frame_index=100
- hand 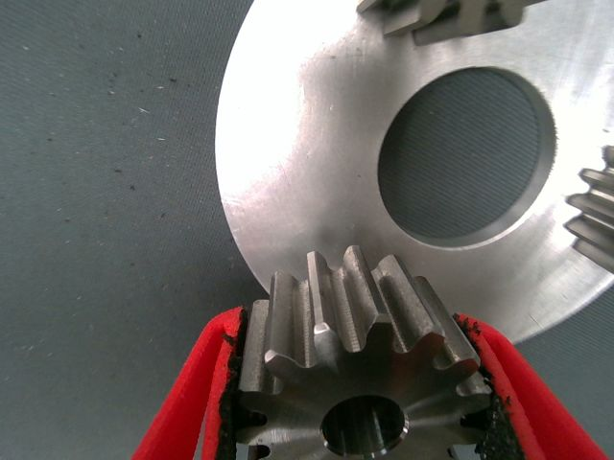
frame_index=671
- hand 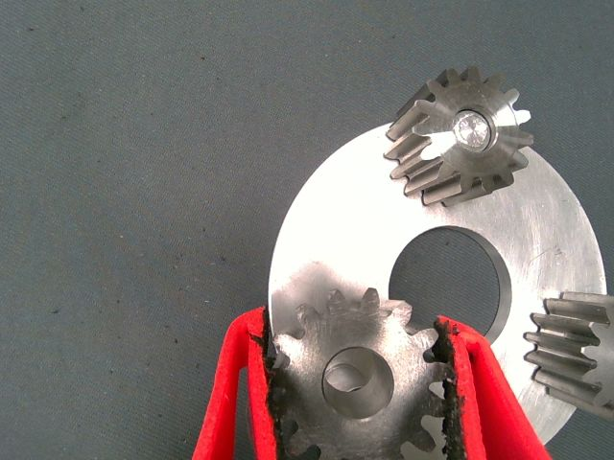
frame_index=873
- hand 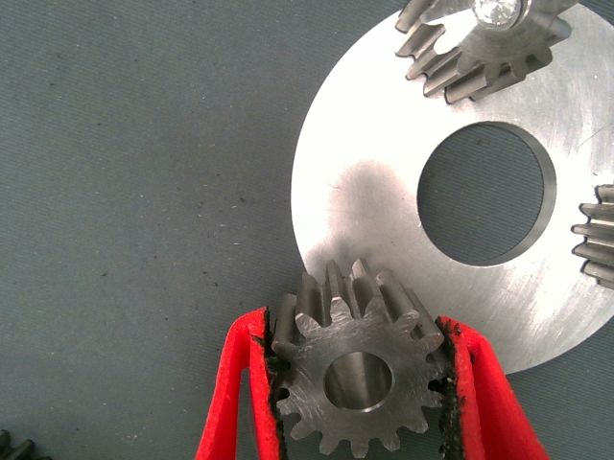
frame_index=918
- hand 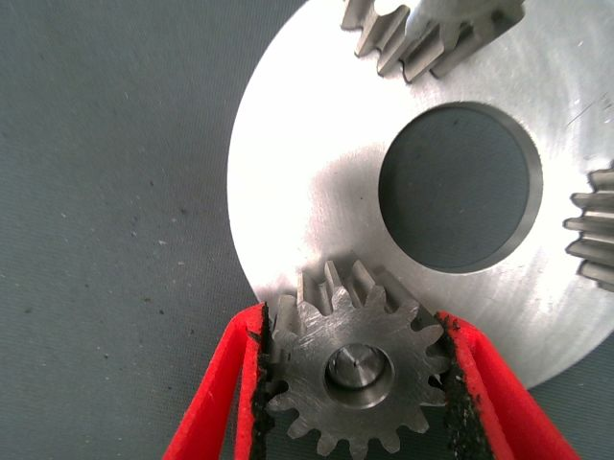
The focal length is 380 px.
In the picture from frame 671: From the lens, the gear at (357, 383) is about 0.082 metres away.
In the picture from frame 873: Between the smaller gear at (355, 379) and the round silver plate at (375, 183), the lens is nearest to the smaller gear.
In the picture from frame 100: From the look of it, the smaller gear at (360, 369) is 0.069 metres from the camera.
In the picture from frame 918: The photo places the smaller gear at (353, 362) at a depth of 0.086 metres.
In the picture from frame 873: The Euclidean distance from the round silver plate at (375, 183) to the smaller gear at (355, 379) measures 0.070 metres.
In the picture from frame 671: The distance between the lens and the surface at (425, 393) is 0.077 metres.
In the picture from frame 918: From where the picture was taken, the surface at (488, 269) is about 0.118 metres away.
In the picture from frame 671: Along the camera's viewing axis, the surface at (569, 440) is 0.155 metres out.
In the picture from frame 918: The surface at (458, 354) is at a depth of 0.078 metres.
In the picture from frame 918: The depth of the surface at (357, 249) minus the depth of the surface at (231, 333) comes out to 0.031 metres.
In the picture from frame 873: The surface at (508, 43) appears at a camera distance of 0.098 metres.
